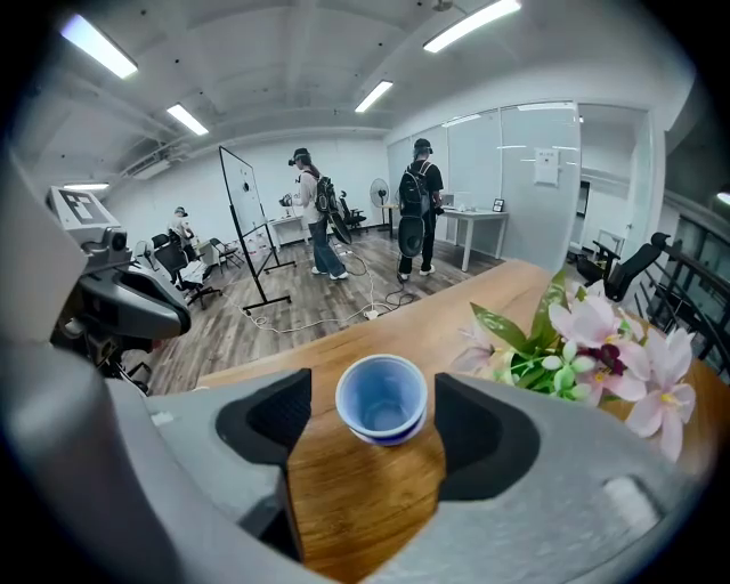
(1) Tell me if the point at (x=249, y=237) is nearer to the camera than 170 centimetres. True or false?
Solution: False
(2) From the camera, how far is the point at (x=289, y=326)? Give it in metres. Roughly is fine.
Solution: About 1.54 metres
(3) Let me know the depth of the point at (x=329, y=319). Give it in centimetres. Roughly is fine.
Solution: About 158 centimetres
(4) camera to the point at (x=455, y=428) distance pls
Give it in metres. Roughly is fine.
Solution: About 0.06 metres
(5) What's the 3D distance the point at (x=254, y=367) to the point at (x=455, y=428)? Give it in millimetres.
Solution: About 335 millimetres
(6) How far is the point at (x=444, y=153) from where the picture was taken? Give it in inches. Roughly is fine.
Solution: About 106 inches
